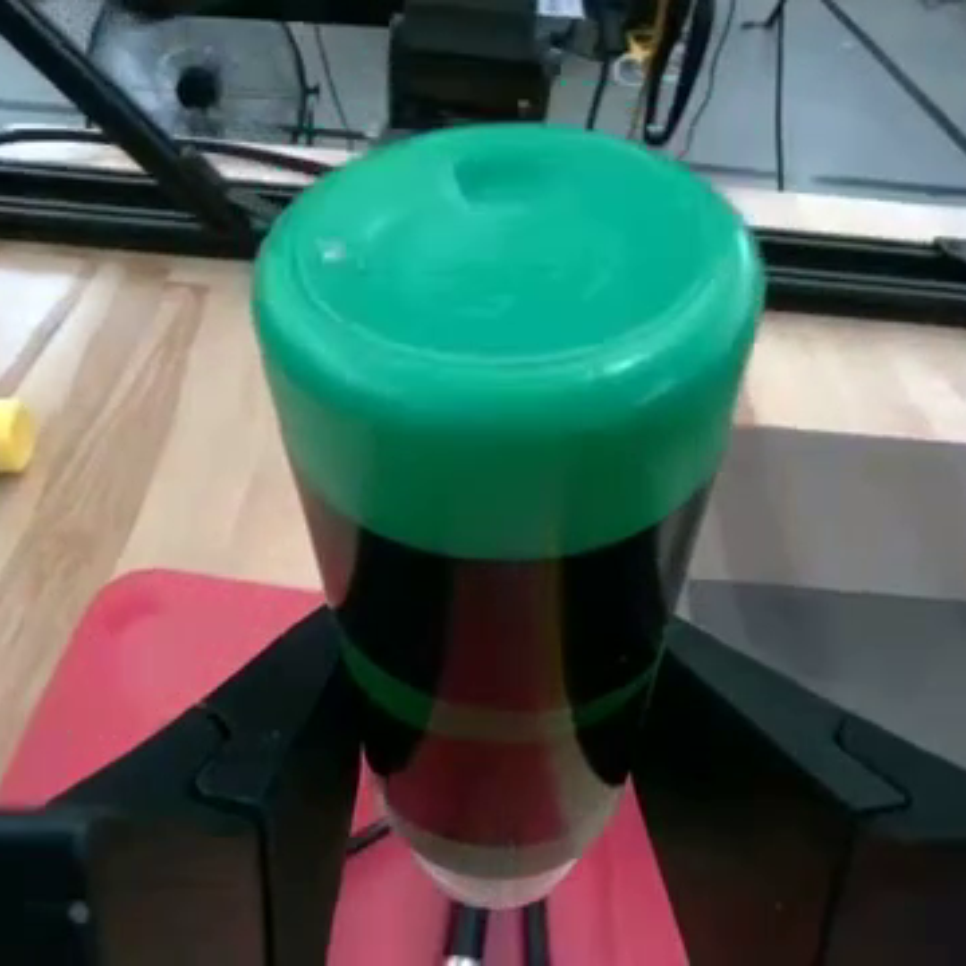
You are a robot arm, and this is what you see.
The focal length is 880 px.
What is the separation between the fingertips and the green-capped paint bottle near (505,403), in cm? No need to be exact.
Distance is 6 cm.

